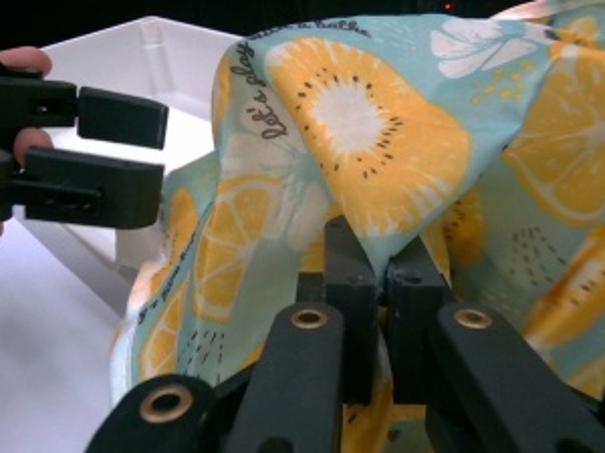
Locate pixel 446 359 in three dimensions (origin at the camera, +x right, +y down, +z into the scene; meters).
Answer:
(0.022, 0.020, 0.064)

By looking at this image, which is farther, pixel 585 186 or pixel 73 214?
pixel 73 214

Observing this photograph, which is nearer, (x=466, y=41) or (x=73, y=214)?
(x=466, y=41)

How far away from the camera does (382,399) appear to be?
0.081 metres

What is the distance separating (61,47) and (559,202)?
1.467 feet

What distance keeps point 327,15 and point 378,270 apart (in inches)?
63.35

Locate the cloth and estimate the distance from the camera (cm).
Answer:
[507,131], 9.1 cm

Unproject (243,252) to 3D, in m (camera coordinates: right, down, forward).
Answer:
(-0.015, 0.007, 0.114)

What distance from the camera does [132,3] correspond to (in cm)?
132.9

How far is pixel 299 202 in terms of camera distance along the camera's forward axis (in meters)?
0.108

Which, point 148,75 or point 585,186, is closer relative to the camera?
point 585,186

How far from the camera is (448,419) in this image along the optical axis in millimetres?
67

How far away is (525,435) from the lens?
0.046 meters

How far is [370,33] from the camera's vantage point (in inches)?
4.49

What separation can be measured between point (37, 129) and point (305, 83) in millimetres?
147

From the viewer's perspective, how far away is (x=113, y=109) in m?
0.206

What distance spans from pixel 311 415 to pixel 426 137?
0.063 meters

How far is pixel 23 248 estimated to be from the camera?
315 millimetres
